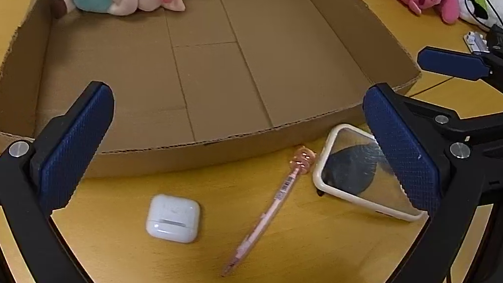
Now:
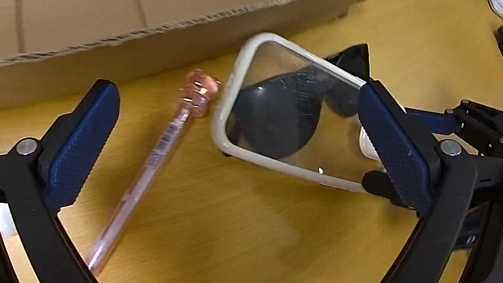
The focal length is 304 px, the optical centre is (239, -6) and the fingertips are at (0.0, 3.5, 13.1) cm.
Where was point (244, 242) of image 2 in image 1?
[332, 246]
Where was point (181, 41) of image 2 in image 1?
[294, 131]
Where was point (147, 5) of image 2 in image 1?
[270, 112]
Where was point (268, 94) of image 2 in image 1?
[345, 157]
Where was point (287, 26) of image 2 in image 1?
[355, 119]
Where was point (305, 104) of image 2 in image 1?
[367, 163]
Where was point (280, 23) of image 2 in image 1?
[351, 118]
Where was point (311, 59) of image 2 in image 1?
[369, 137]
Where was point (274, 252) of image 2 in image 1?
[351, 254]
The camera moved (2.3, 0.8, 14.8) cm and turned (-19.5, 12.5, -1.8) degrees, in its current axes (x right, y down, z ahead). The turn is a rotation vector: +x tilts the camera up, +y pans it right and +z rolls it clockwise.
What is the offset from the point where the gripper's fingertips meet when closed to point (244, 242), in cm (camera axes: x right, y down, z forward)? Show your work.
Same point in image 1: (332, 246)
Lens distortion: too large to triangulate
Estimated depth: about 13.7 cm
Right of the camera: about 0.3 cm
Down from the camera: about 14.8 cm
Offset = (right, down, depth) - fingertips = (0.3, 14.8, 13.7) - (0.0, 3.5, 13.1) = (0.3, 11.3, 0.6) cm
Between the fingers? no
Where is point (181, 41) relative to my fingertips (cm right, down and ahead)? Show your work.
Same point in image 1: (294, 131)
Lens distortion: too large to triangulate
Estimated depth: about 14.1 cm
Right of the camera = (x - centre x) * depth / focal length = (181 - 239) * 14.1 / 304 = -2.7 cm
Down from the camera = (y - centre y) * depth / focal length = (41 - (-6)) * 14.1 / 304 = 2.2 cm
Offset = (right, down, depth) - fingertips = (-2.7, 2.2, 14.1) - (0.0, 3.5, 13.1) = (-2.7, -1.3, 1.0) cm
Between the fingers? maybe
